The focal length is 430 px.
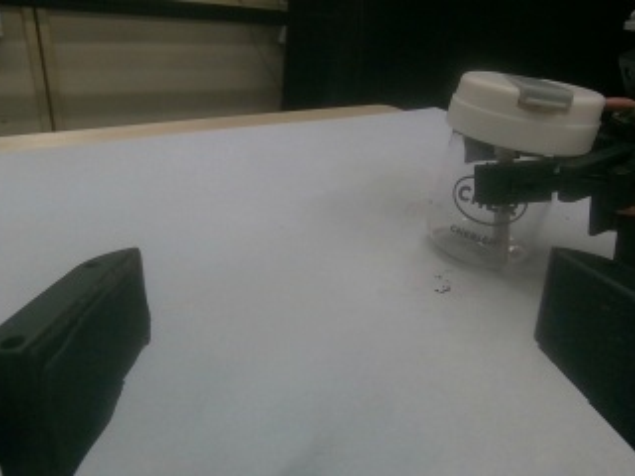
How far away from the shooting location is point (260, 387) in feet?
0.603

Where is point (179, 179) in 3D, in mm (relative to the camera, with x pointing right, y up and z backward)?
(-113, 48, -348)

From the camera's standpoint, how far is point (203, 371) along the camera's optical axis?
0.187m

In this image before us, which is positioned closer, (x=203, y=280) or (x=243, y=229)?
(x=203, y=280)

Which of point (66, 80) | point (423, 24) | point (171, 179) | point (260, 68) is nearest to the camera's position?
point (171, 179)

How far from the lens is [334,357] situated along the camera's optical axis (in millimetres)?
206

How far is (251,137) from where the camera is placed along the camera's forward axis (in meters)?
0.454

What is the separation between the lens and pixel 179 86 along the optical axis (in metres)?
1.568

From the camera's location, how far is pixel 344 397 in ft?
0.613

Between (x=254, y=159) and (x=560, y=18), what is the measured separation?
27.77 inches

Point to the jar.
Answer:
(475, 219)

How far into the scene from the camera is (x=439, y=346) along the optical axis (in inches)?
8.84

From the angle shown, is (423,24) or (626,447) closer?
(626,447)

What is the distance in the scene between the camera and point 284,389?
185mm

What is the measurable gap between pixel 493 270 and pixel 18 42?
4.596 feet

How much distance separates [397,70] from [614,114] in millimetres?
989

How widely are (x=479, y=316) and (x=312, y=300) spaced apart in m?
0.097

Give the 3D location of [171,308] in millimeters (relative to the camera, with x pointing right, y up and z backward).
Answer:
(-75, -36, -217)
